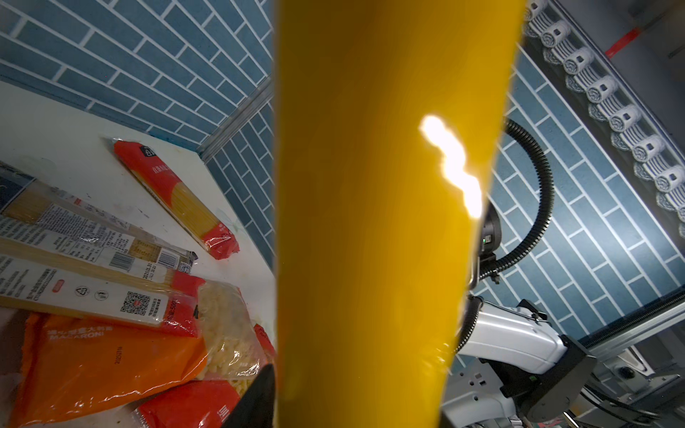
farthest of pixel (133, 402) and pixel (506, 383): pixel (506, 383)
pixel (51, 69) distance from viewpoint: 0.403 m
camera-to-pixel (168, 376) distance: 0.271 m
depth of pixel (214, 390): 0.315 m
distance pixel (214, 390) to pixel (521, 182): 0.749 m
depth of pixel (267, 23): 0.570 m
